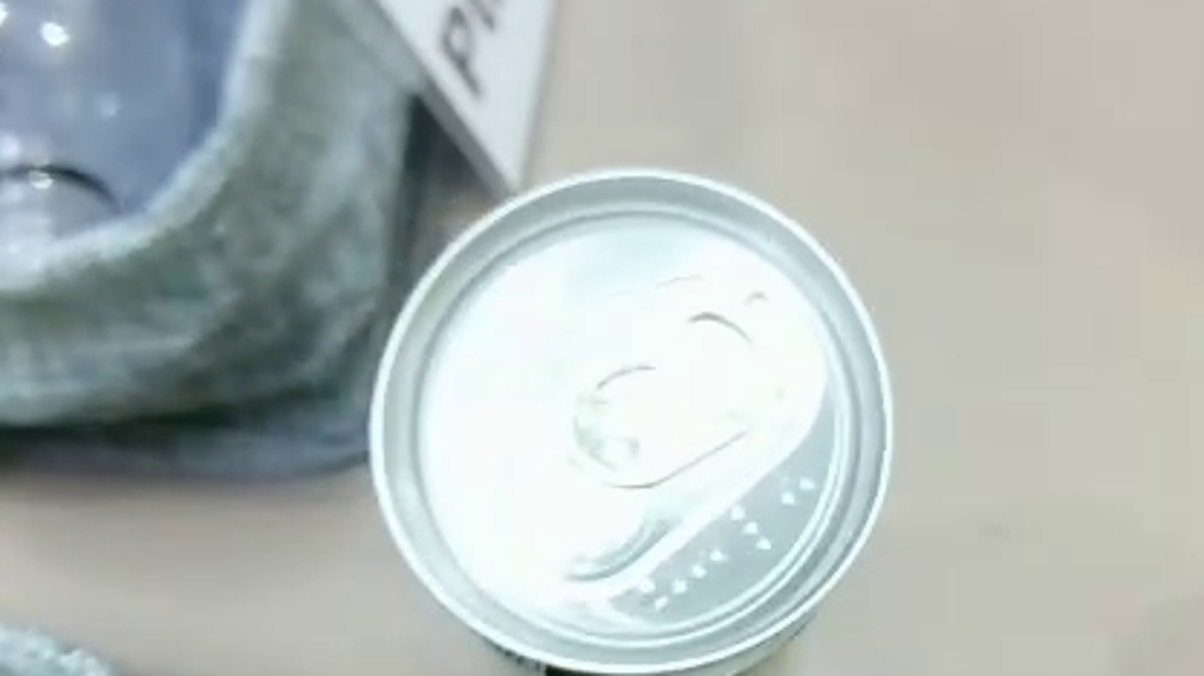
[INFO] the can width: 5cm
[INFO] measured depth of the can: 11cm
